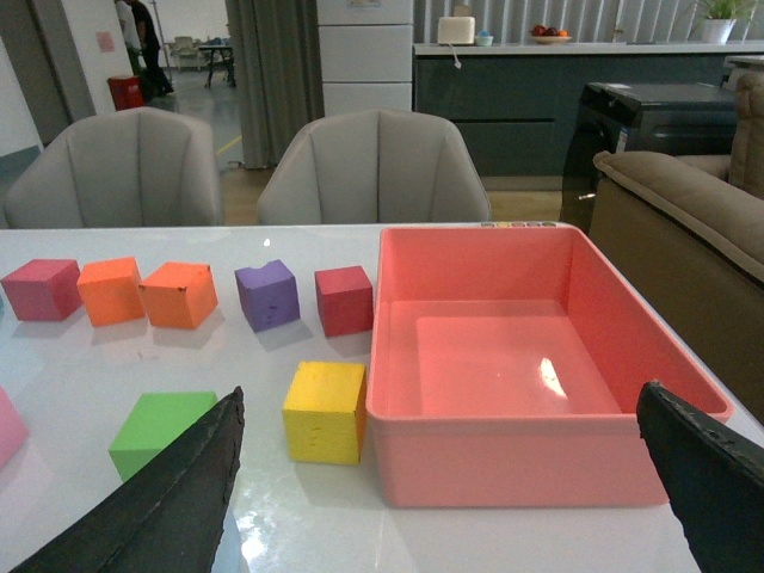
Query: left or right: gripper position relative to the yellow cube seen at (x=325, y=410) in the image?
Result: right
Query: In a straight line, is the pink bin seen at (x=513, y=458) more than 7 in from where the gripper's fingertips are? (Y/N)
Result: Y.
Query: Avoiding the yellow cube seen at (x=325, y=410): gripper up or down in frame?
Result: up
